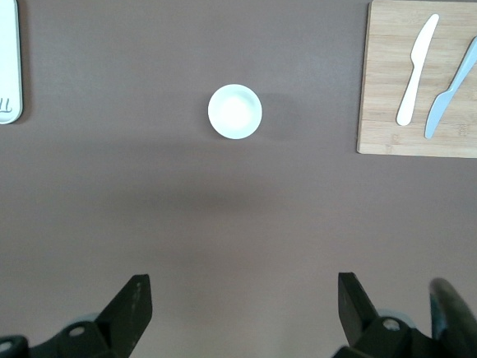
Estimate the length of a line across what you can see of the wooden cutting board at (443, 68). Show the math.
True span: about 23.5 cm
Opposite edges: (441, 156), (446, 3)
Apparent span = sqrt((446 - 441)^2 + (156 - 3)^2) = 153 px
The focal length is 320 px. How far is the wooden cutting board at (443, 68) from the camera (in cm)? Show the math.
Depth = focal length * true span / apparent span = 320 * 23.5 / 153 = 49.2 cm
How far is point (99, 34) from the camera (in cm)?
50.9
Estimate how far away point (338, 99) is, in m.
0.522
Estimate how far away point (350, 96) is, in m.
0.520
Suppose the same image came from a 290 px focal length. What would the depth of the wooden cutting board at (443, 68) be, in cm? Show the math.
Depth = focal length * true span / apparent span = 290 * 23.5 / 153 = 44.5 cm
